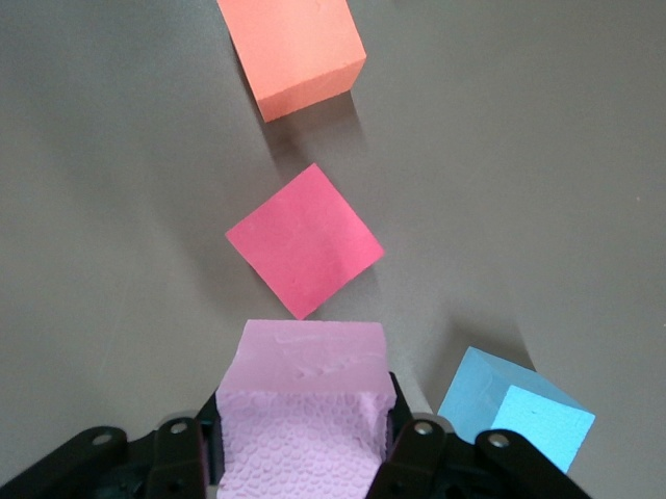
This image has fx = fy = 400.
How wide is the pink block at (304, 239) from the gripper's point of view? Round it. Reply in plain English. Probably around 2 in.
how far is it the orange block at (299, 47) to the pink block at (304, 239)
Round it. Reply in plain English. About 4 in, straight-line.
